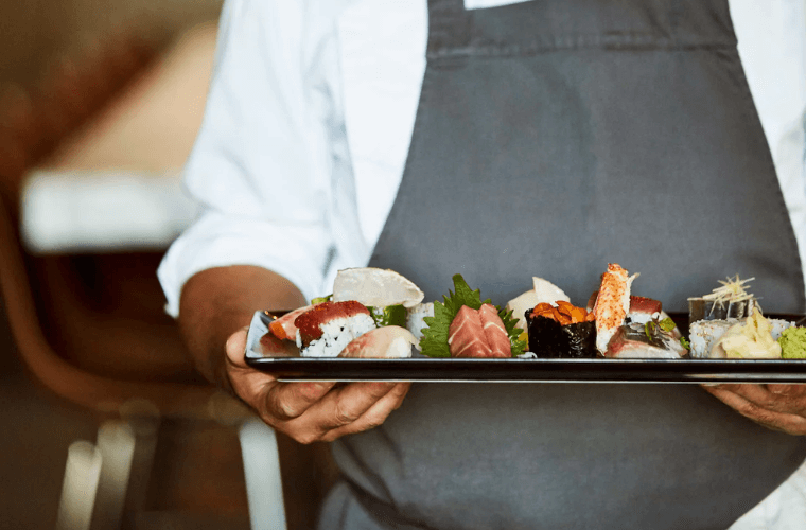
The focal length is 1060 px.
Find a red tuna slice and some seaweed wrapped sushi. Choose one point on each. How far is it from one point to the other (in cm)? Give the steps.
Red tuna slice: pixel (325, 316), depth ≈ 59.3 cm
Seaweed wrapped sushi: pixel (561, 331), depth ≈ 59.4 cm
Offset in the image plane ≈ 13.3 cm
Depth offset = 59.4 - 59.3 = 0.1 cm
Distance = sqrt(offset in the image plane^2 + depth offset^2) = sqrt(13.3^2 + 0.1^2) = 13.3 cm
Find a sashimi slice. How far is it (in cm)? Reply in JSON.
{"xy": [468, 335], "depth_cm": 58.7}
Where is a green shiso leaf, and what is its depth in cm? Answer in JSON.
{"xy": [450, 313], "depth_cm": 62.1}
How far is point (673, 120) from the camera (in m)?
0.705
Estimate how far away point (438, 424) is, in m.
0.675
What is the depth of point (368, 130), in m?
0.717
